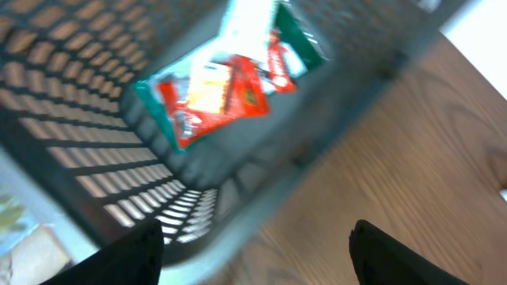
What's the range from the camera to the red snack bag near x=283, y=84, in metres? No need to be exact. Number only.
Answer:
0.44
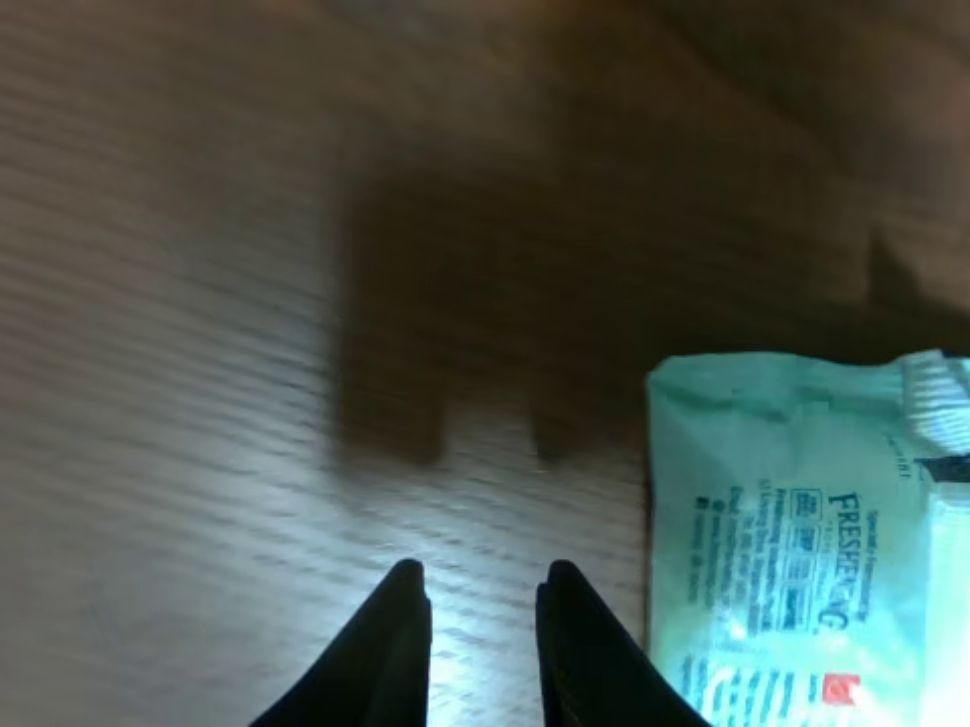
What's the range from the camera to the packet, in metres? No need to be exact. Number only.
Answer:
0.09
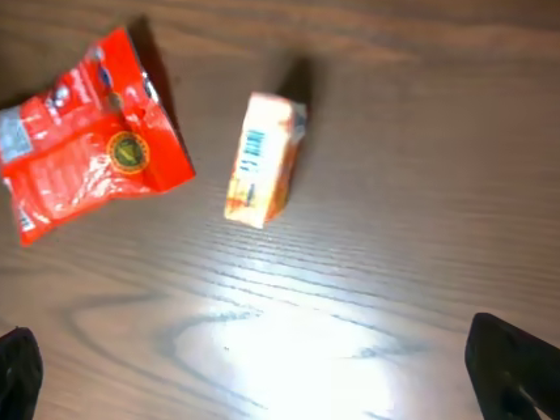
What's the range from the camera to the white barcode label near x=13, y=141, in metres? No need to be exact. Number only.
Answer:
0.31
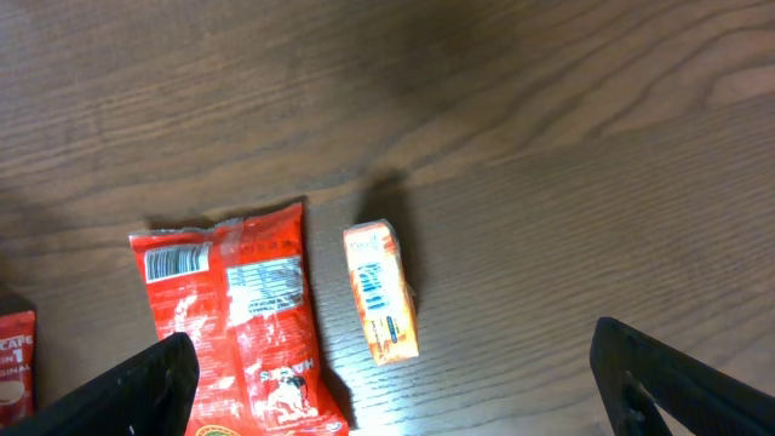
What's the range from the camera to the red pouch near x=222, y=273, in metres? No need to be exact. Number only.
Answer:
0.23
